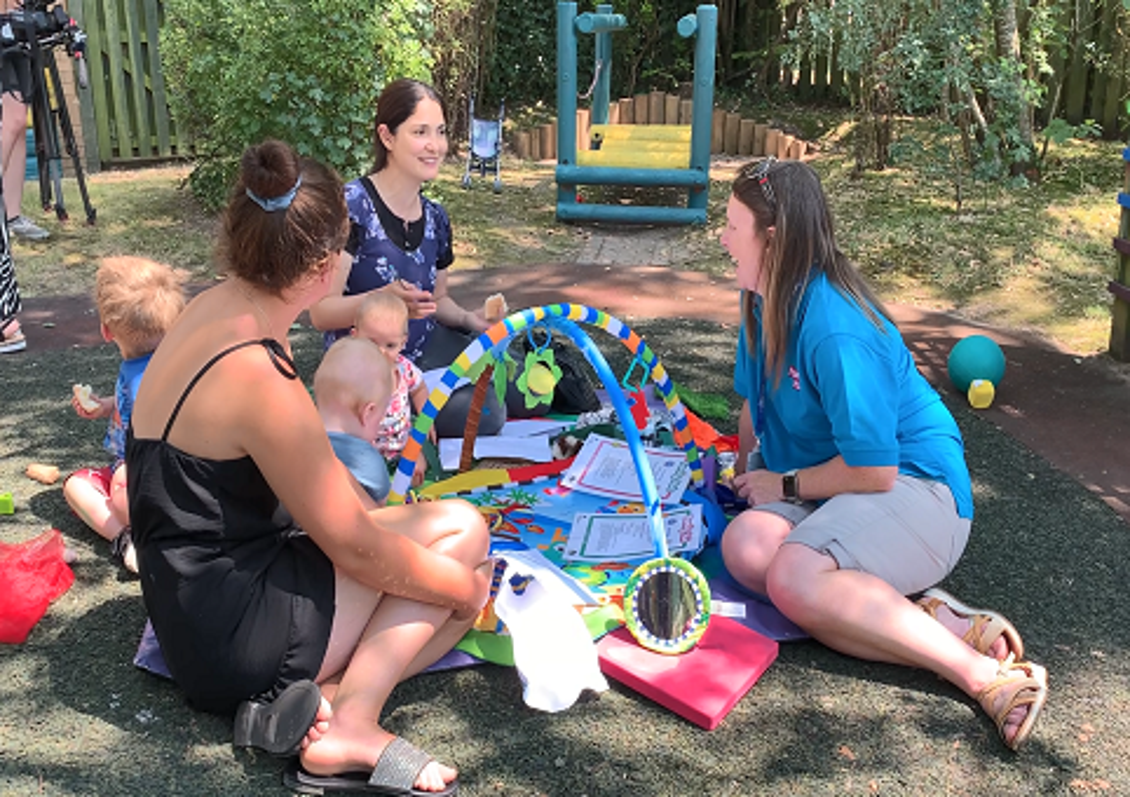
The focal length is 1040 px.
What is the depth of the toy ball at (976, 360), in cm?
456.6
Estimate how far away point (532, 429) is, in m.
4.035
